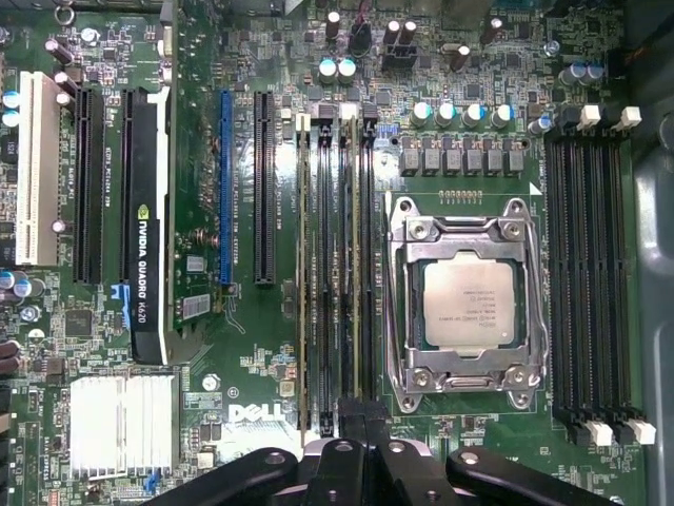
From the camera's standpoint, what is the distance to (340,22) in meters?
0.21

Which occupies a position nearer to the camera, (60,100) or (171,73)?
(171,73)

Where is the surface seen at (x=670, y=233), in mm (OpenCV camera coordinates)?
(162, -12, 199)

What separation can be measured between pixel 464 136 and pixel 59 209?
198 millimetres

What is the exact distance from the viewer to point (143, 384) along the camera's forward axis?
186mm

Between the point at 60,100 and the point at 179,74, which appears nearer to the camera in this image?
the point at 179,74

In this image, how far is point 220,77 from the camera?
0.19 meters

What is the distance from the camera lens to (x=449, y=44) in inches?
8.12

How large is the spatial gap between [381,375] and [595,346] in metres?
0.11

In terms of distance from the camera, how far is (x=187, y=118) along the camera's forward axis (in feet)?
0.46

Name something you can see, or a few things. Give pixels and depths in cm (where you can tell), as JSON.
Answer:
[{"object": "processor", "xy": [472, 305], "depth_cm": 19.6}, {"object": "motherboard", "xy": [211, 347]}]

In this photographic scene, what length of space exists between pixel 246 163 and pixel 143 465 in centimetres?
14.5

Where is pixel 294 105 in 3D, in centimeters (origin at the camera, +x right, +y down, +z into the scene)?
(-2.0, -7.5, 20.4)

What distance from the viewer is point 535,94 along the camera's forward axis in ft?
0.69

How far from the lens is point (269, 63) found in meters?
0.20

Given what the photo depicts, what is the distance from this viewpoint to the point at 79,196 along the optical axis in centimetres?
18.9

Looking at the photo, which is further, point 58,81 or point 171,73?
point 58,81

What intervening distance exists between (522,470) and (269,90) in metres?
0.19
